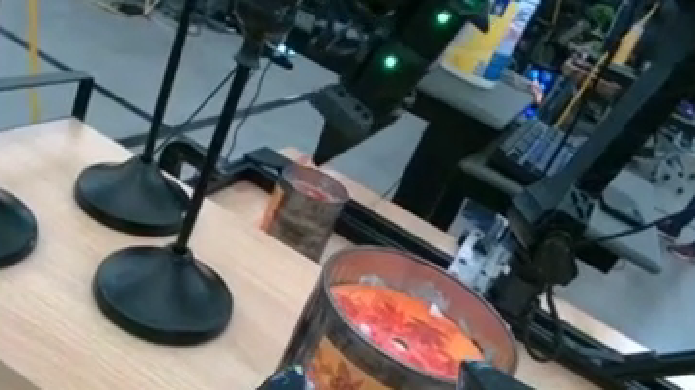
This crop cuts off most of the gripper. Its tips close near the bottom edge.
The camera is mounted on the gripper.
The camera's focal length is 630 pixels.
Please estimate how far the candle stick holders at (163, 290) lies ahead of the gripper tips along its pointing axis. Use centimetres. 17.6 centimetres.
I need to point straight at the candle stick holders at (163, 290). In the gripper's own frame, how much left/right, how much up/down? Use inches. Left by 3.3 inches / down by 2.0 inches.
